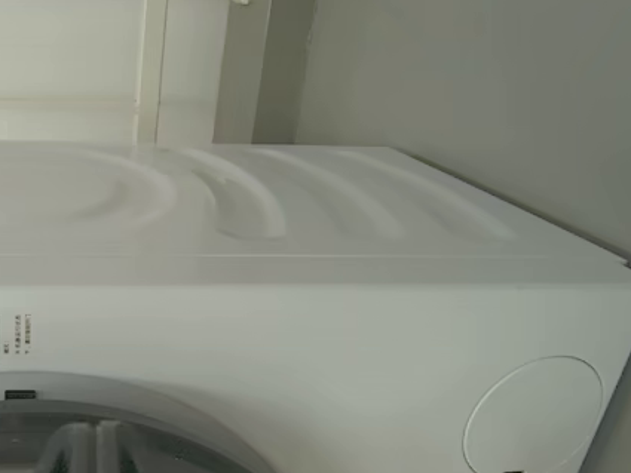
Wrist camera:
Prompt: For this image, determine the depth of pixel (352, 407).
Response: 19.8 inches

Prompt: depth of pixel (556, 343)
Response: 21.5 inches

Prompt: Pixel (621, 279): more than 50 inches from the lens or not?
Response: nope

Prompt: How far apart are pixel (395, 310) and pixel (621, 279) in real space, point to point?
Response: 6.2 inches

Prompt: Which one is farther, camera-wise: pixel (196, 42) or pixel (395, 310)?
Response: pixel (196, 42)

Prompt: Is it pixel (181, 79) or pixel (306, 372) that's closer to the camera?
Response: pixel (306, 372)

